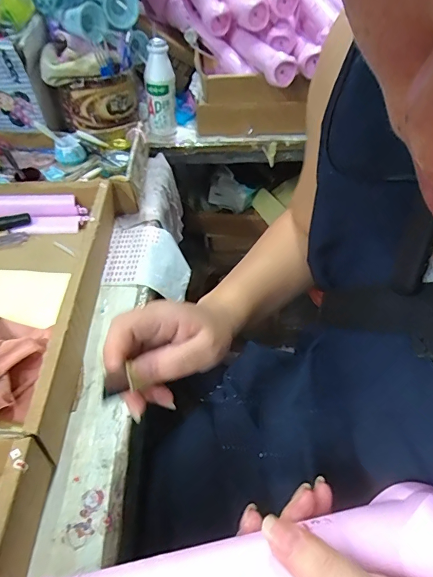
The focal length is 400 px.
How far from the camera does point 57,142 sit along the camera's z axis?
63.2cm

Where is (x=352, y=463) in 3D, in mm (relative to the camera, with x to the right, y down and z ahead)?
(93, 120, 276)

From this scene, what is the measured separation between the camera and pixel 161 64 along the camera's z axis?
0.659m

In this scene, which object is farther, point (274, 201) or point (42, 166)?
point (274, 201)

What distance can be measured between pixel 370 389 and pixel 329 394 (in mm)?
56

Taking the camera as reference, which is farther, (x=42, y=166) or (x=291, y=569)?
(x=42, y=166)

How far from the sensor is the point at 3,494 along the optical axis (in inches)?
9.58

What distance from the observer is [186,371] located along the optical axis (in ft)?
0.904

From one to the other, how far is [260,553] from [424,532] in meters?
0.086

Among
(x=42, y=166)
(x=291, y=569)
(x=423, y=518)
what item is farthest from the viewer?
(x=42, y=166)

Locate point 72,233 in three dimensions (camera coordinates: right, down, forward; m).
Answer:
(-0.185, -0.071, 0.514)

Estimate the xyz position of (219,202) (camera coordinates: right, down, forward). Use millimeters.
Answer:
(8, -212, 995)

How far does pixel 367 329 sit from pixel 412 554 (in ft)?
0.401

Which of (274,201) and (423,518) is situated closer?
(423,518)

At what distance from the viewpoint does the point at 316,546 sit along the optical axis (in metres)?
0.188

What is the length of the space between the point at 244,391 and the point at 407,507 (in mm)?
244

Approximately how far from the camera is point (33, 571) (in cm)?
26.2

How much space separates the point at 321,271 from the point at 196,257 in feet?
2.222

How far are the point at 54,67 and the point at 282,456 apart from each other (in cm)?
61.1

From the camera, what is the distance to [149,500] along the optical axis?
39.8 centimetres

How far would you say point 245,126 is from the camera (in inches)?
27.81

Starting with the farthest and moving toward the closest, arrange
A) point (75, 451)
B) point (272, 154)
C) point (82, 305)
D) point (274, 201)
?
point (274, 201) → point (272, 154) → point (82, 305) → point (75, 451)

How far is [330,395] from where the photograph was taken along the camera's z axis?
1.003 feet
